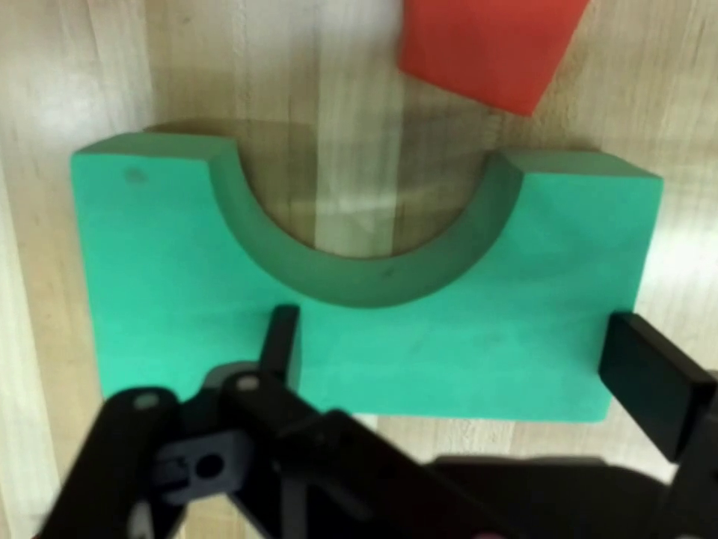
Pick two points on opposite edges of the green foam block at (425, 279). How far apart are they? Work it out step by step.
Physical size ~ 15.2 cm
Edges: (84, 265), (636, 289)
Apparent size = sqrt((636 - 84)**2 + (289 - 265)**2) = 553 px
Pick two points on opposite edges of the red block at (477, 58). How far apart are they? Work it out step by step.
Physical size ~ 3.8 cm
Edges: (400, 58), (561, 58)
Apparent size = 561 - 400 = 161 px
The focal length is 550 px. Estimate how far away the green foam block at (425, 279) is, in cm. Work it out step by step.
Depth = focal length * physical size / apparent size = 550 * 15.2 / 553 = 15.1 cm
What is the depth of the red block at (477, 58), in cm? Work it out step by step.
Depth = focal length * physical size / apparent size = 550 * 3.8 / 161 = 13.0 cm
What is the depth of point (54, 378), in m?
0.214
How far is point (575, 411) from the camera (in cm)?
16.8
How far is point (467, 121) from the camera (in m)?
0.171
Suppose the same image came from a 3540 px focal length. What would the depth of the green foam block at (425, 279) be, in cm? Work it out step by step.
Depth = focal length * physical size / apparent size = 3540 * 15.2 / 553 = 97.3 cm
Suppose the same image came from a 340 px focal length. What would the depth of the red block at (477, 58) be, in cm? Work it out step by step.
Depth = focal length * physical size / apparent size = 340 * 3.8 / 161 = 8.0 cm
